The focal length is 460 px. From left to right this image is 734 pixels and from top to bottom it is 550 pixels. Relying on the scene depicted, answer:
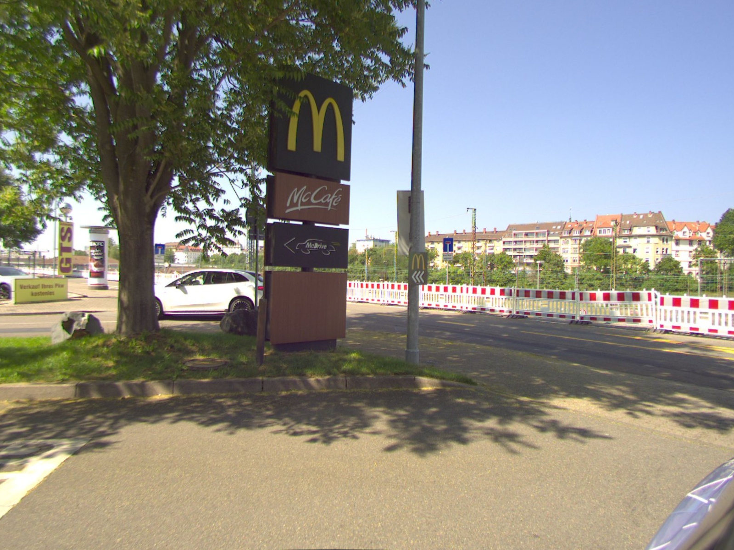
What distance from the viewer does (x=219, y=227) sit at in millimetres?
7871

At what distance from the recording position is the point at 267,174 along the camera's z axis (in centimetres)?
692

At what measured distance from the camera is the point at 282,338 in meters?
7.00

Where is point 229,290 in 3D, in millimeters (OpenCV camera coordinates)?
(-4568, 491, 14797)

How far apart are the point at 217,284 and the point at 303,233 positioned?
8689 mm

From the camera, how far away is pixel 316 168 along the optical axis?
7.33m

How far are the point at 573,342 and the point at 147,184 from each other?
1008 centimetres

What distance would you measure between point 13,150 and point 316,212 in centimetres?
689

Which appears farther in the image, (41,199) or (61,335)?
(41,199)

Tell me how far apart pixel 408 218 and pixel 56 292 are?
67.7ft

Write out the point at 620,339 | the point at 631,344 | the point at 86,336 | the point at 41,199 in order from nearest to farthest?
the point at 86,336 → the point at 41,199 → the point at 631,344 → the point at 620,339

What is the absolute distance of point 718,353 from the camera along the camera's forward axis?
10169 millimetres

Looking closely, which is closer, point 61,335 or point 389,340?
point 61,335

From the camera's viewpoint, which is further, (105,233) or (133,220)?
(105,233)

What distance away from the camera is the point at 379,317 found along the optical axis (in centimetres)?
1618

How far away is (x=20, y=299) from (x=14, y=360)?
57.7ft

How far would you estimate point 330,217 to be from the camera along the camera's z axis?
24.8 feet

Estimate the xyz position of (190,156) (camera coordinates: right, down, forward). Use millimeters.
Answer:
(-2493, -1621, 6259)

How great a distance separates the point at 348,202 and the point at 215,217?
2284 mm

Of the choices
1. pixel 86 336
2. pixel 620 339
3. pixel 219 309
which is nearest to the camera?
pixel 86 336

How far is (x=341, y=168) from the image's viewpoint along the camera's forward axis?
7.64 metres

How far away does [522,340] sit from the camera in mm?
11594

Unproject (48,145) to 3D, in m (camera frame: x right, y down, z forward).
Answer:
(-6.52, -2.55, 8.87)
